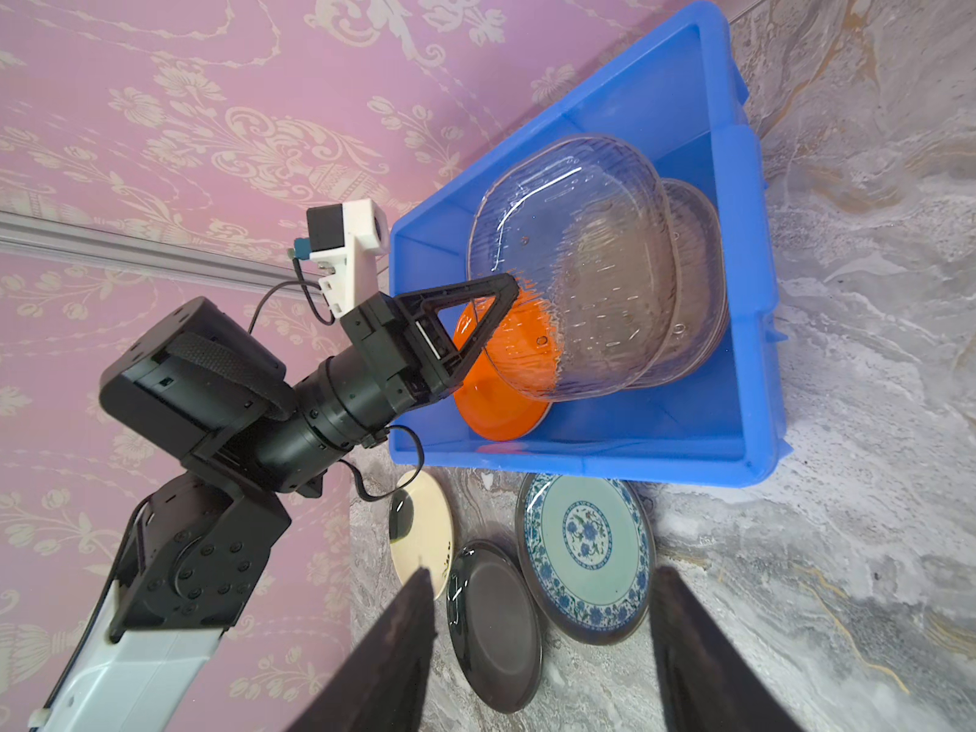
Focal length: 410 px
### Where does the orange plate at column 502, row 415 sit, left or right, with respect to the gripper?
left

### Where does the blue plastic bin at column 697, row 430 sit, left or right, with respect to the gripper?
right

### Where does the teal-patterned plate at column 583, row 529 sit, left or right, with respect to the gripper?
right

### Where does the black plate at column 494, row 629 sit, left or right, with respect to the gripper?
left

### After going 9 centimetres forward, am I still short of the black plate at column 494, row 629? Answer yes or no.
yes

### Up or down from the gripper's aim in the wrist cam: how far to the black plate at column 494, row 629? (in cm)
down: 34.5 centimetres

### how far is the blue plastic bin in front of gripper along the direction its pointing
(in cm)
19.0 centimetres

### How far must I push the gripper forward so the fingertips line up with the orange plate at column 502, row 415? (in cm)
28.8 centimetres

